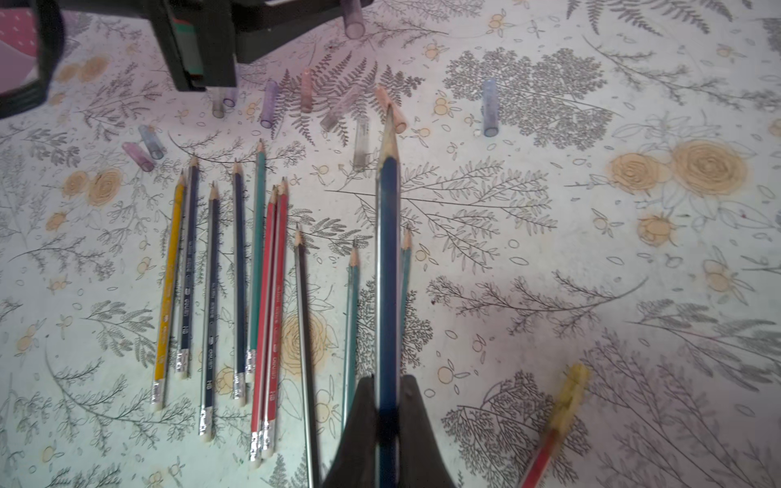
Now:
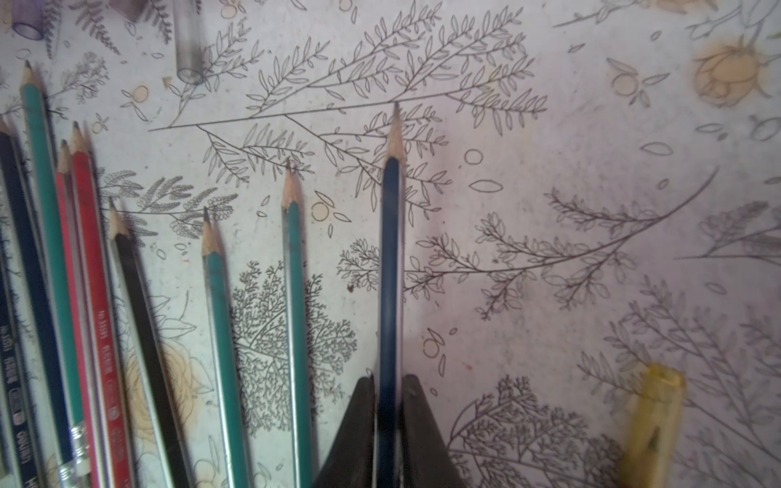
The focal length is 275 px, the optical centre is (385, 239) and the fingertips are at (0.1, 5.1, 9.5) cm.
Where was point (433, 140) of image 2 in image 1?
[491, 230]
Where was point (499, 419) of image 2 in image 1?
[514, 395]
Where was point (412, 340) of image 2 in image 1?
[466, 339]
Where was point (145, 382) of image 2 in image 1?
[301, 333]
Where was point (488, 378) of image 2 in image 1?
[509, 370]
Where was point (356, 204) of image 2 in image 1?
[442, 256]
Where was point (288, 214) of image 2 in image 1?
[404, 253]
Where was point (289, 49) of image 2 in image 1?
[415, 165]
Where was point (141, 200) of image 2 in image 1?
[313, 227]
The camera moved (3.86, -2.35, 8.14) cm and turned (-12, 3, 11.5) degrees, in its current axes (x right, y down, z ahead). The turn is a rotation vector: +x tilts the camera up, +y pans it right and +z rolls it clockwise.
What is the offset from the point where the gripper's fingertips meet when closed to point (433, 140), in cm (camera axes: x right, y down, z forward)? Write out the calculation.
Same point in image 1: (491, 230)
Lens distortion: small
With the camera's turn undone = (491, 230) rotated by (12, -3, -11.5) degrees = (469, 152)
Shift in x = 469 - 433 = 36 px
Pixels from centre = 469 - 385 = 84 px
Depth = (focal length × move right - pixels from centre × move ahead) / shift = (275 × 3.86 - 84 × 8.14) / 36 = (1061.5 - 683.76) / 36 = 377.74 / 36 = 10.5 cm
Right of the camera ≈ 1.8 cm
Down from the camera ≈ -3.5 cm
Offset = (right, down, depth) - fingertips = (1.8, -3.5, 10.5) - (0.1, 5.1, 9.5) = (1.7, -8.6, 1.0) cm
Is that point where the fingertips would close? no
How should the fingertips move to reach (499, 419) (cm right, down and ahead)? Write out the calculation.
Same point in image 1: (514, 395)
Lens distortion: small
With the camera's turn undone = (514, 395) rotated by (12, -3, -11.5) degrees = (508, 300)
Shift in y = 300 - 419 = -119 px
Pixels from centre = 300 - 239 = 61 px
Depth = (focal length × move down - pixels from centre × move ahead) / shift = (275 × (-2.35) - 61 × 8.14) / (-119) = (-646.25 - 496.54) / (-119) = -1142.79 / (-119) = 9.6 cm
Right of the camera ≈ 4.0 cm
Down from the camera ≈ 5.9 cm
Offset = (right, down, depth) - fingertips = (4.0, 5.9, 9.6) - (0.1, 5.1, 9.5) = (3.9, 0.8, 0.1) cm
Is that point where the fingertips would close? maybe
